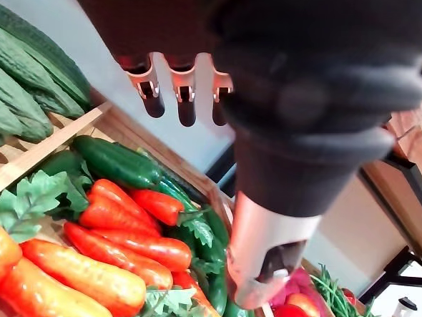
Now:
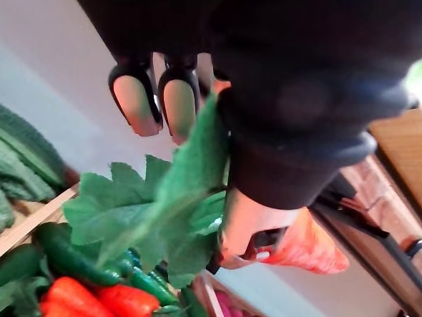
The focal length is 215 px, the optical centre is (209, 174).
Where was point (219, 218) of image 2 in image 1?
hidden
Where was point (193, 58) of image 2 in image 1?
on the gripper
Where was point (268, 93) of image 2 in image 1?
on the gripper
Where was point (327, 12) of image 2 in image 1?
on the gripper
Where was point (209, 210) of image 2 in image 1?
hidden
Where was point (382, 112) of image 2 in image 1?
on the gripper
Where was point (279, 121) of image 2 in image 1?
on the gripper
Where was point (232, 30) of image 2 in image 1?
on the gripper
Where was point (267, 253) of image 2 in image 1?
on the gripper
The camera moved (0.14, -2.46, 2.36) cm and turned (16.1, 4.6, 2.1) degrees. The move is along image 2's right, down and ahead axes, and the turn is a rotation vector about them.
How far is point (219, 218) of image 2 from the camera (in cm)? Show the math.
Match in image 1: hidden, so can't triangulate
Depth ≈ 11.6 cm
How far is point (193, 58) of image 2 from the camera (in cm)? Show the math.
Match in image 1: it moves with the camera, so can't triangulate
Depth ≈ 10.5 cm
